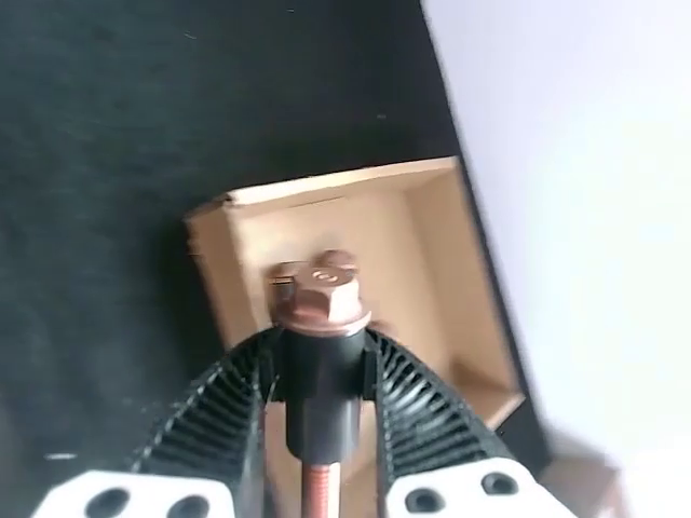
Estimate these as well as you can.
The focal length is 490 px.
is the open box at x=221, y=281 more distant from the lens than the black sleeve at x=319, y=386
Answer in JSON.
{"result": true}
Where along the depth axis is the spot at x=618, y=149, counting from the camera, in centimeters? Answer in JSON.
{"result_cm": 33}
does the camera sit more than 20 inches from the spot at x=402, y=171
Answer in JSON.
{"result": false}
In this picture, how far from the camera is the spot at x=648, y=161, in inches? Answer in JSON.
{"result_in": 13}
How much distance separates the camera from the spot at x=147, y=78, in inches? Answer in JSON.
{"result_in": 9}
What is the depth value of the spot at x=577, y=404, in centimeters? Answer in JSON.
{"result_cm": 41}
